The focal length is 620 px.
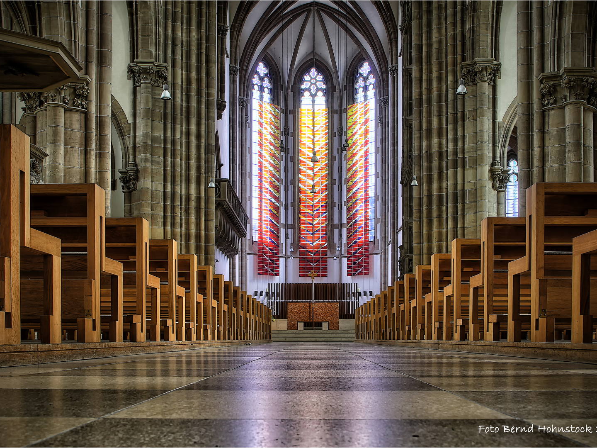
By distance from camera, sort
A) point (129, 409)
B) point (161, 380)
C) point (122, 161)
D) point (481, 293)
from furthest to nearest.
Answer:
point (122, 161), point (481, 293), point (161, 380), point (129, 409)

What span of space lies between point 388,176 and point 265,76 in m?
9.13

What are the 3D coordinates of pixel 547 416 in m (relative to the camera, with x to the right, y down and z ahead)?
(0.46, 0.36, 1.15)

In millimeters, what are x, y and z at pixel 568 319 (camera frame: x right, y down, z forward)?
(1996, 703, 4532)

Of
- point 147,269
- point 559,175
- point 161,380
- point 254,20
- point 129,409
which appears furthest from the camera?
point 254,20

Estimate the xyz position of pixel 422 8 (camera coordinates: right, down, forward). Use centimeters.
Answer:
(342, -594, 1698)

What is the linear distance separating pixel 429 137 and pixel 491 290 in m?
11.7

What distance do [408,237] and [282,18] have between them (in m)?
15.1

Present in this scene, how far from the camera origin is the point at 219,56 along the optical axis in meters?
20.0

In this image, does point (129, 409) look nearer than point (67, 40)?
Yes

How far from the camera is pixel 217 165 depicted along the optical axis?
1969 centimetres

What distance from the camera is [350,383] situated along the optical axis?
189cm

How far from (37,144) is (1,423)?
30.5 ft

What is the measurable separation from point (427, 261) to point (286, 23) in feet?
60.4

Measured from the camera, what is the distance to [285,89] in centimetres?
3244

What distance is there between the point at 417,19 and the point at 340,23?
13659 millimetres

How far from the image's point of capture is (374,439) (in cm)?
95

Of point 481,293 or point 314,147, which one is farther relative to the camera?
point 314,147

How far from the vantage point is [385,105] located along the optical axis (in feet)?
94.0

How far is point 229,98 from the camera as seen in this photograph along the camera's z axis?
79.0 ft

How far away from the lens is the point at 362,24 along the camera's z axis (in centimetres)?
2821

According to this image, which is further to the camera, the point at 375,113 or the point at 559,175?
the point at 375,113

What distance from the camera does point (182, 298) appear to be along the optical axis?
672cm
